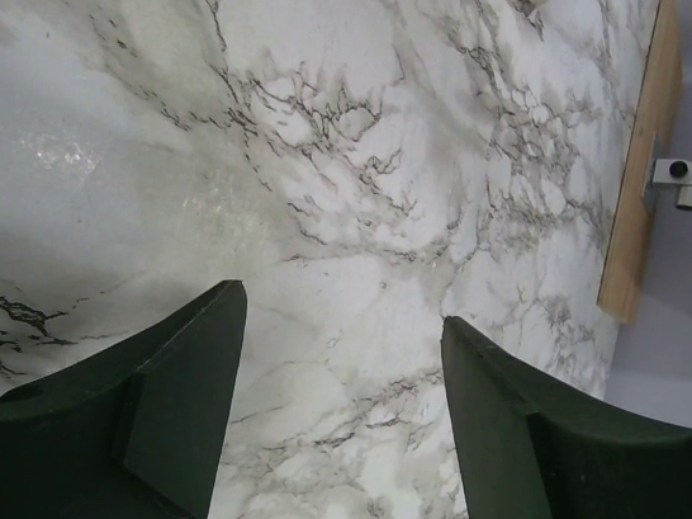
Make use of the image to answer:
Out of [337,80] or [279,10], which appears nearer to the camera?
[279,10]

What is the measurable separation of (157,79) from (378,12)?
118 millimetres

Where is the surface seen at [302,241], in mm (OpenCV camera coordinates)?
(-18, -7, 211)

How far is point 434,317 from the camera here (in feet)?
1.006

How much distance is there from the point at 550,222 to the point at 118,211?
396mm

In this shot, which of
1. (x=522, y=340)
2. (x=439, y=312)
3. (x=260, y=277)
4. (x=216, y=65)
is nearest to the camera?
(x=216, y=65)

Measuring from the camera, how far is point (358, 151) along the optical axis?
230 millimetres

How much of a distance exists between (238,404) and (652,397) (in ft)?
2.550

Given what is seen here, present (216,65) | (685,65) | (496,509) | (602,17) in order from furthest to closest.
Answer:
(685,65) > (602,17) > (216,65) > (496,509)

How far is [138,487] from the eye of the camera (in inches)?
3.26

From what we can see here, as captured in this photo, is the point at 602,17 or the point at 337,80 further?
the point at 602,17

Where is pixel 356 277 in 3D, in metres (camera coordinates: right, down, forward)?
(0.005, 0.009, 0.242)

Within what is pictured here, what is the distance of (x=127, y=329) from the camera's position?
6.20 inches

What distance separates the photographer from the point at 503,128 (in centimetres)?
34.6

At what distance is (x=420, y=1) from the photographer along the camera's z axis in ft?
0.820

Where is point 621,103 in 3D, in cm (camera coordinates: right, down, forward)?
(33.5, -18.9, 59.0)

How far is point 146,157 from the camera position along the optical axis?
154 millimetres

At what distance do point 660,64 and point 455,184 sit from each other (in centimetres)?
57.8

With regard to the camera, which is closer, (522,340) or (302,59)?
(302,59)

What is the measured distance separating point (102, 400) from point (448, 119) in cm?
25.3

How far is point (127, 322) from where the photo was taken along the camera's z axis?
0.516ft

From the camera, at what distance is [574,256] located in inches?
20.68

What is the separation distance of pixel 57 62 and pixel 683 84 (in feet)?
3.338
